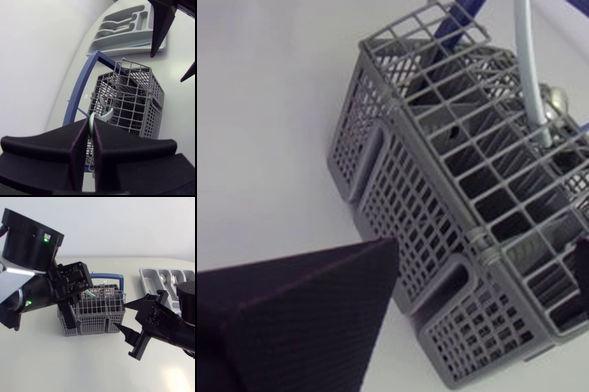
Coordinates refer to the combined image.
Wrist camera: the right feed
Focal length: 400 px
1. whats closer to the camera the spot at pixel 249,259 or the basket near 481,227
the basket near 481,227
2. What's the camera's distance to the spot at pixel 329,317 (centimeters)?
roughly 8.2 cm
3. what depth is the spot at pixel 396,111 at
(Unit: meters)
roughly 0.221 m
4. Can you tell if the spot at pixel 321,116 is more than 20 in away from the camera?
nope
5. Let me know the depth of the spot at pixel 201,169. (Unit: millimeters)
roughly 291 mm
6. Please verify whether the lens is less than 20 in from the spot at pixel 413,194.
yep
